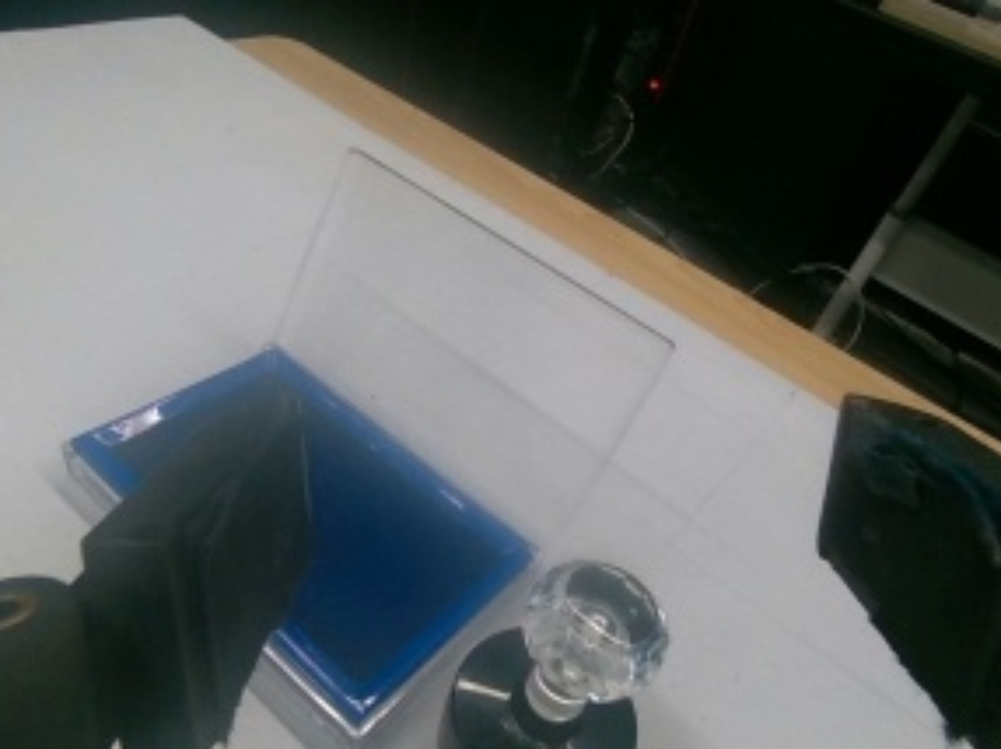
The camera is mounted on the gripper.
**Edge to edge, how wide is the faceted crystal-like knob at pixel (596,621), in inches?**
1.3 inches

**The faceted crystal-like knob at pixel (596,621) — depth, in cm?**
17.5 centimeters

